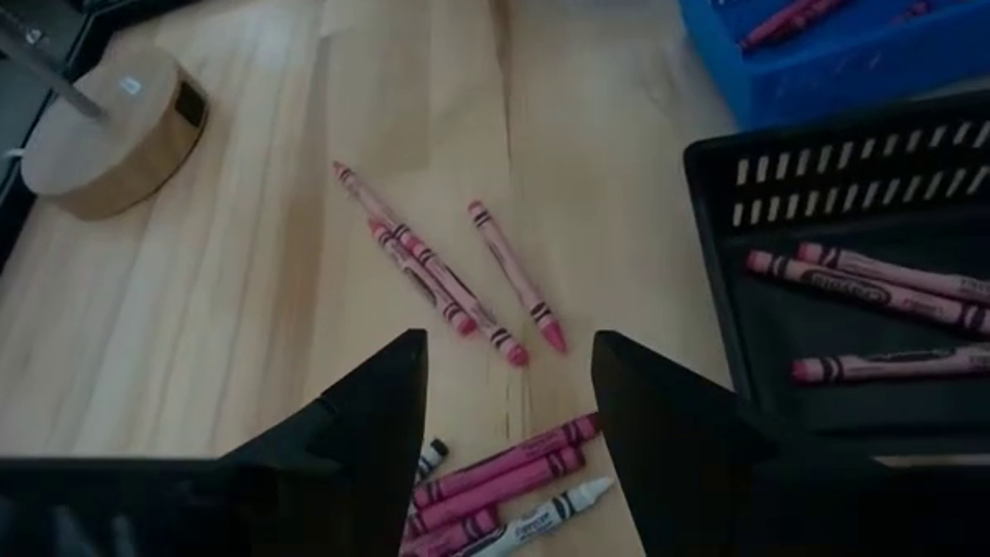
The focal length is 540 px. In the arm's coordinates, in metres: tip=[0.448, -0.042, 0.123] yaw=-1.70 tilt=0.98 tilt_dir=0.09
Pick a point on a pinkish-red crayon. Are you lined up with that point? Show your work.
Pinkish-red crayon: pixel (564, 460)
Spot straight below the gripper: (587, 479)
Gap right in the picture ≈ -0.008 m
Gap up in the picture ≈ 0.008 m
Picture right, in the arm's axes = (cos(yaw), sin(yaw)) = (cos(-1.70), sin(-1.70)) = (-0.129, -0.992)
Picture up, in the arm's axes = (-sin(yaw), cos(yaw)) = (0.992, -0.129)
Move = gap right · picture right + gap up · picture up = -0.008 · (-0.129, -0.992) + 0.008 · (0.992, -0.129) = (0.009, 0.007) m
Target = tip + move = (0.448, -0.042) + (0.009, 0.007) = (0.457, -0.035) m
Distance to move = √(0.009² + 0.007²) = 0.011 m
Lined up (within 0.02 m)? 0.011 < 0.02, so yes
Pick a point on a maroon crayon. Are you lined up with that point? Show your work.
Maroon crayon: pixel (966, 360)
Spot straight below the gripper: (587, 479)
Gap right in the picture ≈ 0.131 m
Gap up in the picture ≈ 0.029 m
Picture right, in the arm's axes = (cos(yaw), sin(yaw)) = (cos(-1.70), sin(-1.70)) = (-0.129, -0.992)
Picture up, in the arm's axes = (-sin(yaw), cos(yaw)) = (0.992, -0.129)
Move = gap right · picture right + gap up · picture up = 0.131 · (-0.129, -0.992) + 0.029 · (0.992, -0.129) = (0.012, -0.134) m
Target = tip + move = (0.448, -0.042) + (0.012, -0.134) = (0.460, -0.176) m
Distance to move = √(0.012² + (-0.134)²) = 0.135 m
Lined up (within 0.02 m)? 0.135 ≥ 0.02, so no
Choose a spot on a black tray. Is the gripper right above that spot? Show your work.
Black tray: pixel (911, 145)
Spot straight below the gripper: (587, 479)
Gap right in the picture ≈ 0.132 m
Gap up in the picture ≈ 0.096 m
Picture right, in the arm's axes = (cos(yaw), sin(yaw)) = (cos(-1.70), sin(-1.70)) = (-0.129, -0.992)
Picture up, in the arm's axes = (-sin(yaw), cos(yaw)) = (0.992, -0.129)
Move = gap right · picture right + gap up · picture up = 0.132 · (-0.129, -0.992) + 0.096 · (0.992, -0.129) = (0.078, -0.143) m
Target = tip + move = (0.448, -0.042) + (0.078, -0.143) = (0.526, -0.185) m
Distance to move = √(0.078² + (-0.143)²) = 0.163 m
Lined up (within 0.02 m)? 0.163 ≥ 0.02, so no
